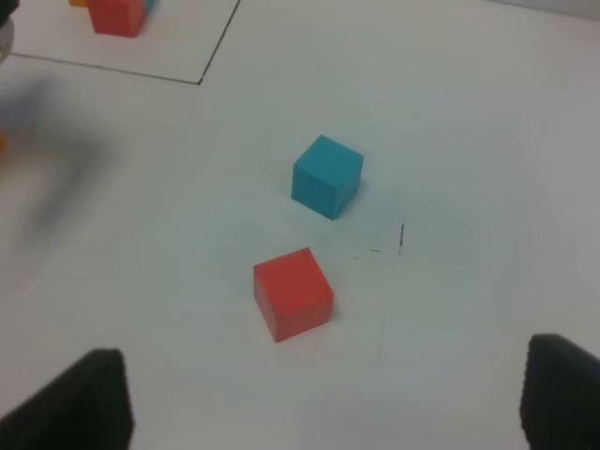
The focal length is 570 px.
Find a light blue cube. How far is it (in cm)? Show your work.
Position in the image: (326, 176)
Opposite edges: (309, 208), (343, 145)
Size in the image = √((343 - 309)² + (208 - 145)²) = 72 px
Real size ≈ 5.4 cm
Distance = focal length × real size / size in the image = 570 × 5.4 / 72 = 42.8 cm
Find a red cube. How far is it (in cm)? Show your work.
Position in the image: (292, 292)
Opposite edges: (278, 257), (308, 329)
Size in the image = √((308 - 278)² + (329 - 257)²) = 78 px
Real size ≈ 5.1 cm
Distance = focal length × real size / size in the image = 570 × 5.1 / 78 = 37.3 cm
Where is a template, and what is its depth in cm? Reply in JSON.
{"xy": [178, 56], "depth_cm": 54.4}
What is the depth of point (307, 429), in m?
0.339
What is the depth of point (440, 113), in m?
0.525
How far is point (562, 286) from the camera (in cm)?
41.8
